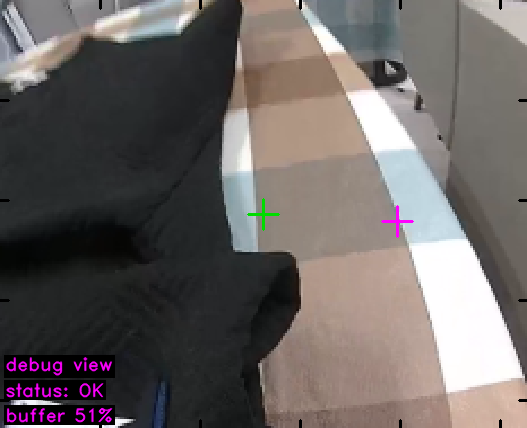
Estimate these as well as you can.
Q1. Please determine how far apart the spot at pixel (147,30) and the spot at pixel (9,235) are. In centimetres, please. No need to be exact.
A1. 36

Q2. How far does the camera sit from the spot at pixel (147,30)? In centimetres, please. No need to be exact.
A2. 46

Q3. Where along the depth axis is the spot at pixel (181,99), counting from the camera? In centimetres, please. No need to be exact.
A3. 26

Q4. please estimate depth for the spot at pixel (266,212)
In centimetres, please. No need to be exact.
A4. 20

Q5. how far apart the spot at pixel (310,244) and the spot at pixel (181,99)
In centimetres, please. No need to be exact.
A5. 14

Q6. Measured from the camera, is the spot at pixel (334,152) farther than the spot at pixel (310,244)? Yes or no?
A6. Yes

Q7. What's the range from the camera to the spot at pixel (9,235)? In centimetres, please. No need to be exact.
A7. 18

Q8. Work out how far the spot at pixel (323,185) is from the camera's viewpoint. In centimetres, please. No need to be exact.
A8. 21

